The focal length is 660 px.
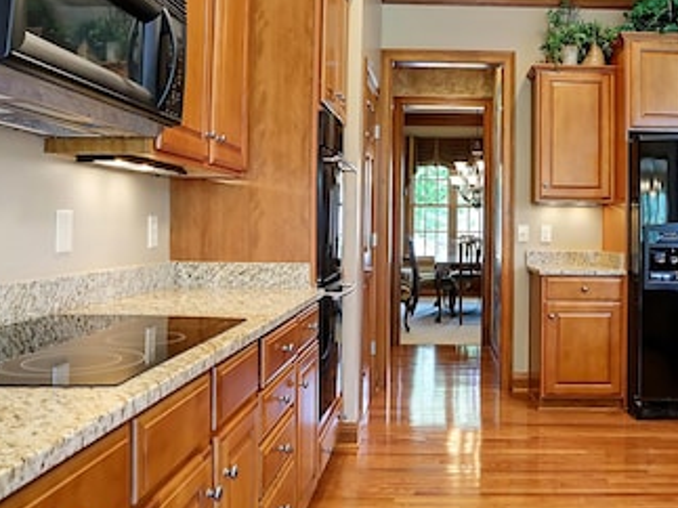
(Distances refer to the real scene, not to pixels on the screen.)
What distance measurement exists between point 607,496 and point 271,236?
1.79 meters

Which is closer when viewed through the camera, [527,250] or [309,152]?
[309,152]

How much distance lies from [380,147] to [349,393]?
1864 mm

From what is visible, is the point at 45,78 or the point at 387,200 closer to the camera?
the point at 45,78

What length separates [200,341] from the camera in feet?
5.25

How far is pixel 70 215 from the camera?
2.16m

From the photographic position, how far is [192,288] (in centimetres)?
280

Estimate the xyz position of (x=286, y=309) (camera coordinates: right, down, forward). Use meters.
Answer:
(-0.15, 0.17, 2.14)

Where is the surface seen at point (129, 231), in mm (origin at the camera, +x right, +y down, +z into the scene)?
(-735, -87, 2510)

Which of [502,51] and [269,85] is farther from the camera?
[502,51]

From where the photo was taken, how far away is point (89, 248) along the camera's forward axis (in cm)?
227

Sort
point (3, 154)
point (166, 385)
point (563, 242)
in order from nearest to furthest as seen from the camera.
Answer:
point (166, 385), point (3, 154), point (563, 242)

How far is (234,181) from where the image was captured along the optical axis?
2.80 metres

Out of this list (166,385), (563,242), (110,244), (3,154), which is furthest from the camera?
(563,242)

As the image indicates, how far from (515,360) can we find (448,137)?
6068 millimetres

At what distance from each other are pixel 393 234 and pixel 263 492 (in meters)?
4.08

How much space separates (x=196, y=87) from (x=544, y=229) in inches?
117

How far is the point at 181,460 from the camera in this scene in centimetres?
137

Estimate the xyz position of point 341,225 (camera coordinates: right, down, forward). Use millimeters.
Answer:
(23, -147, 3326)

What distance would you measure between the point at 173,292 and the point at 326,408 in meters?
0.81

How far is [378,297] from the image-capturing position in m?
4.58

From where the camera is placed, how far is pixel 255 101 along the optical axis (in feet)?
9.09

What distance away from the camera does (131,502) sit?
1171 mm
